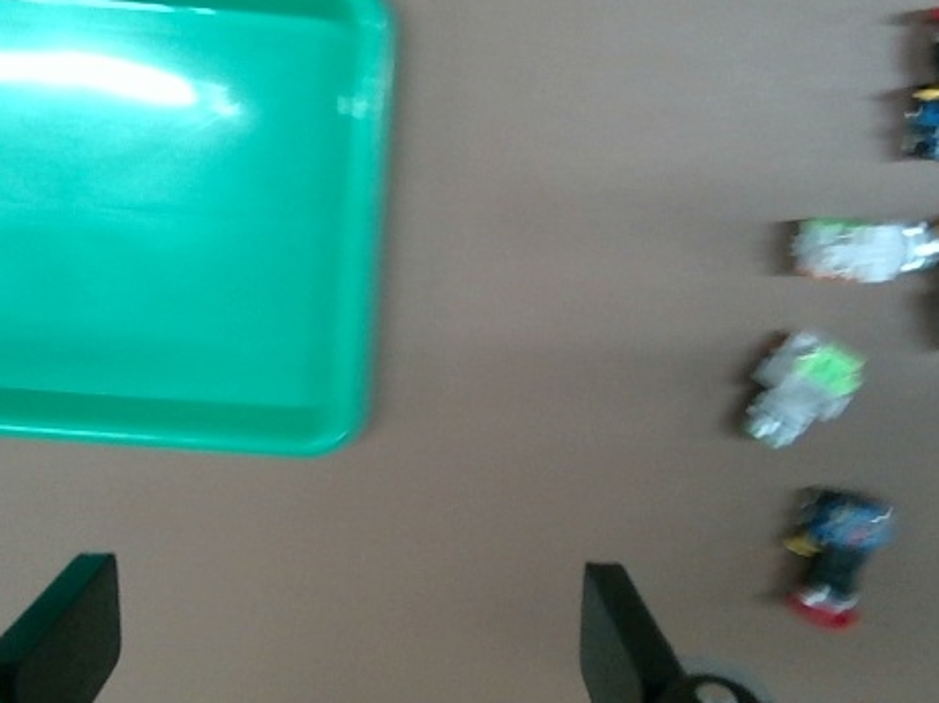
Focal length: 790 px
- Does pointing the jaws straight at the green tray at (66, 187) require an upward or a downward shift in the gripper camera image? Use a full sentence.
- Aiming the end effector at the green tray requires, in the camera image, a move up.
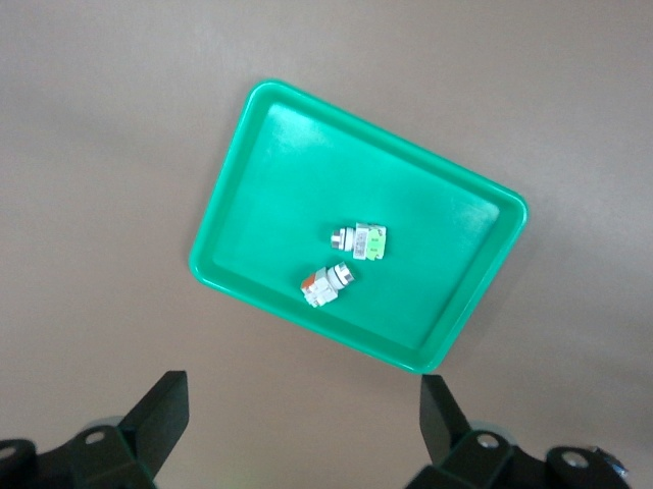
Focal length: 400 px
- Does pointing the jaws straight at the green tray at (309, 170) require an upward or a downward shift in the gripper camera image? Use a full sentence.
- Aiming the end effector at the green tray requires, in the camera image, a move up.
